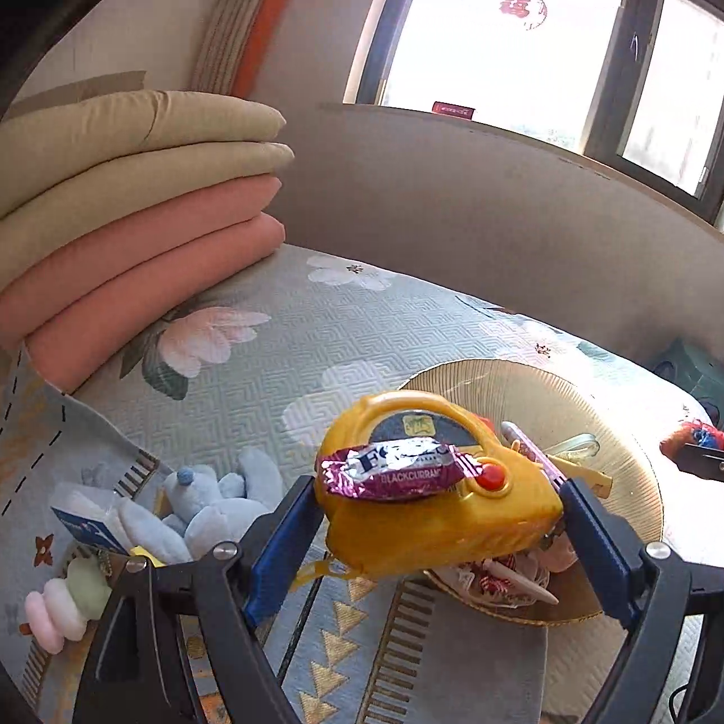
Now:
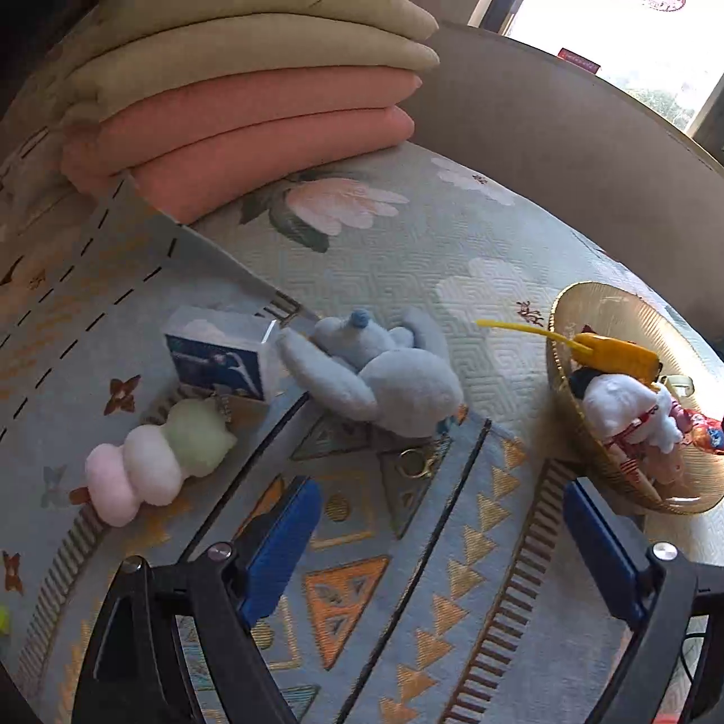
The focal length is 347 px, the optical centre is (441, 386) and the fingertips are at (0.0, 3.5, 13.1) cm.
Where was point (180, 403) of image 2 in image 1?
[72, 561]
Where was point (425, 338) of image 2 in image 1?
[253, 481]
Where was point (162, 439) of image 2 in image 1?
[66, 590]
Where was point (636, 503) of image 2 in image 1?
[521, 618]
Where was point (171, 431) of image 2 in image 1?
[69, 585]
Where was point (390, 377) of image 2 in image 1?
[198, 535]
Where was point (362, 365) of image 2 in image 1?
[188, 522]
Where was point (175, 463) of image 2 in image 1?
[77, 609]
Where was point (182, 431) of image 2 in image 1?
[75, 586]
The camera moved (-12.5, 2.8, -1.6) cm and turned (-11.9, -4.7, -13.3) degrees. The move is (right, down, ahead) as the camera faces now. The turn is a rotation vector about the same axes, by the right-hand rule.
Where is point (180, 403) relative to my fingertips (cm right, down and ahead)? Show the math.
Match in image 1: (72, 561)
Lens distortion: too large to triangulate
Depth: about 17.7 cm
Right of the camera: about -16.8 cm
Down from the camera: about 1.1 cm
Offset = (right, down, depth) - fingertips = (-16.8, 1.1, 17.7) - (0.0, 3.5, 13.1) = (-16.8, -2.4, 4.6) cm
Between the fingers? no
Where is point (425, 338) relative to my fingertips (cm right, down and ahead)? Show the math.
Match in image 1: (253, 481)
Lens distortion: too large to triangulate
Depth: about 27.0 cm
Right of the camera = (x - centre x) * depth / focal length = (425 - 441) * 27.0 / 347 = -1.2 cm
Down from the camera = (y - centre y) * depth / focal length = (338 - 386) * 27.0 / 347 = -3.7 cm
Offset = (right, down, depth) - fingertips = (-1.2, -3.7, 27.0) - (0.0, 3.5, 13.1) = (-1.2, -7.2, 13.9) cm
Between the fingers? no
